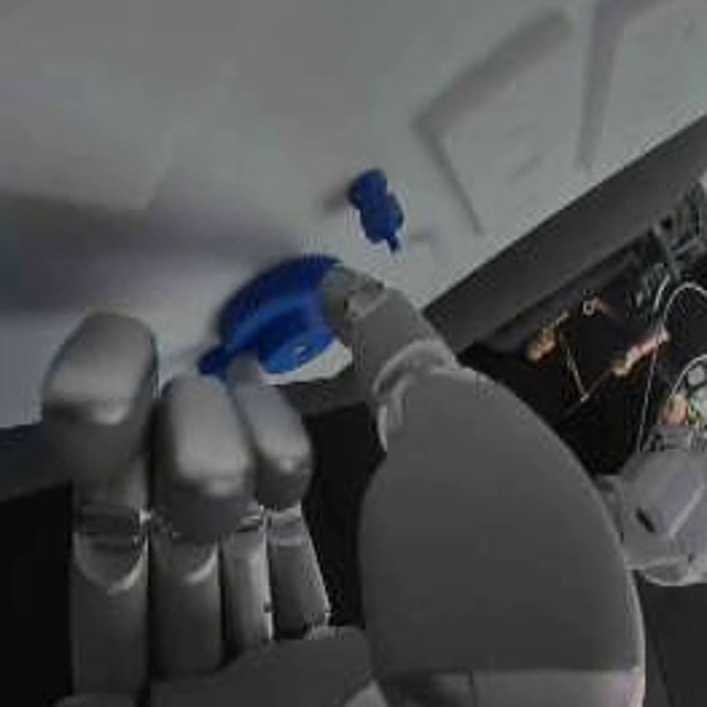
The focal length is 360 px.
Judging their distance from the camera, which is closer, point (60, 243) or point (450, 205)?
point (60, 243)

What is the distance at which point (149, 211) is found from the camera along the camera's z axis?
79 millimetres

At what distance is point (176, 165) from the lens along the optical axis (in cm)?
7.3

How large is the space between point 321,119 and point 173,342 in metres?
0.091

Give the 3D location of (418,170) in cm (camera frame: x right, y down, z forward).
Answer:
(2.3, -5.2, 12.2)

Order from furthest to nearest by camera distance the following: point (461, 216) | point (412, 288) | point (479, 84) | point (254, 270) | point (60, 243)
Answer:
point (412, 288) → point (461, 216) → point (254, 270) → point (479, 84) → point (60, 243)

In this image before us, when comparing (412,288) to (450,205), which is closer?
(450,205)

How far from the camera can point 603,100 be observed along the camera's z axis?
12.1 centimetres

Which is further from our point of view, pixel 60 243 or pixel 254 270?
pixel 254 270

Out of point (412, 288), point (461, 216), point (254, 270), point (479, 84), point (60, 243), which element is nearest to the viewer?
point (60, 243)

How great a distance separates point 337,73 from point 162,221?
0.168 ft

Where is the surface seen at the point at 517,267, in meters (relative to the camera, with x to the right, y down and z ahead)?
(0.159, -0.070, 0.335)

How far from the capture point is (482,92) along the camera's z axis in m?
0.094

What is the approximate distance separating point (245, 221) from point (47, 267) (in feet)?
0.183

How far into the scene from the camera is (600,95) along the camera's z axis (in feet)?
0.383

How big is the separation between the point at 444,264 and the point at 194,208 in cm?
16.4

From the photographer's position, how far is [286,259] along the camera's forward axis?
0.131 m

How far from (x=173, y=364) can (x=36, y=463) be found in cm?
11.8

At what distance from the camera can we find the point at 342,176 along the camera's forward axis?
108mm

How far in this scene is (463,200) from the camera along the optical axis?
15.3cm

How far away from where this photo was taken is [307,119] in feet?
0.271

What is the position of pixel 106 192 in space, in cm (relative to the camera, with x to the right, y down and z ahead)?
(-5.3, -3.0, 6.6)

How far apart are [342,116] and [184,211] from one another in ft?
0.145
